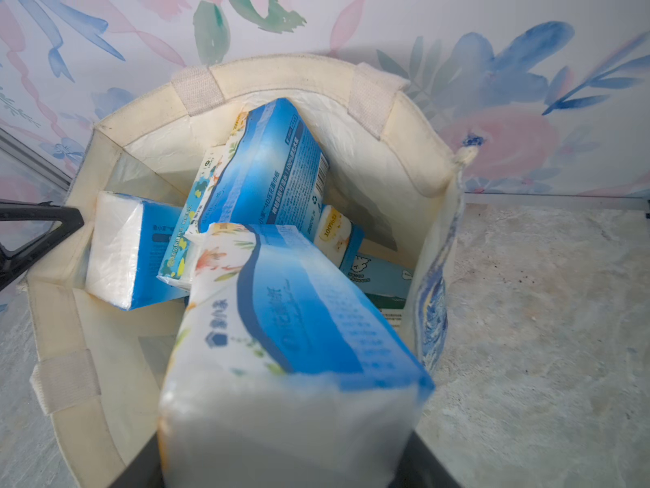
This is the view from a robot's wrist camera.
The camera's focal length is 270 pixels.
camera depth of the surface at (x=142, y=22) (centimetres) = 31.1
depth of the surface at (x=303, y=90) (centimetres) = 22.6
depth to the surface at (x=373, y=79) (centimetres) = 19.2
distance the surface at (x=373, y=79) to the surface at (x=142, y=22) (centimetres) = 32.3
the surface at (x=352, y=414) camera range (centimetres) = 6.3
the surface at (x=388, y=450) depth estimate (centimetres) = 6.6
the surface at (x=590, y=438) distance from viewpoint (centimetres) = 33.2
